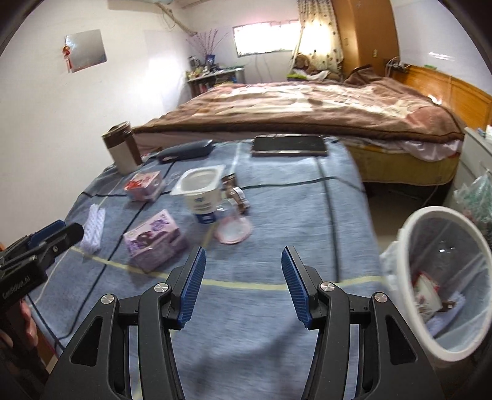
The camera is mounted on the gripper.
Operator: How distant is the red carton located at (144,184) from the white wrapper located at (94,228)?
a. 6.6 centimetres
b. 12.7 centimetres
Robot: b. 12.7 centimetres
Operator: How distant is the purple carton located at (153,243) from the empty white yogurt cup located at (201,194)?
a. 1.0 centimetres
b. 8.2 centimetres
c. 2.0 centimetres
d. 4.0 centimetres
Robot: b. 8.2 centimetres
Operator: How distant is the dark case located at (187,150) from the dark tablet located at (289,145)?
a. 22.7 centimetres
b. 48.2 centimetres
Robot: a. 22.7 centimetres
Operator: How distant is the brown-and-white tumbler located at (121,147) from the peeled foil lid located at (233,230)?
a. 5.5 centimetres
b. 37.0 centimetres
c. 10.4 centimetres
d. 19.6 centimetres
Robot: b. 37.0 centimetres
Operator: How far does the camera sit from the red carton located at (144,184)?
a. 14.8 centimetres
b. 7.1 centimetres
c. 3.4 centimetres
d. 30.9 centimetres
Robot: d. 30.9 centimetres
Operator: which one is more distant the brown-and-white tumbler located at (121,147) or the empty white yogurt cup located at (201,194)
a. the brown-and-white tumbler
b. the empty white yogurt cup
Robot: a. the brown-and-white tumbler
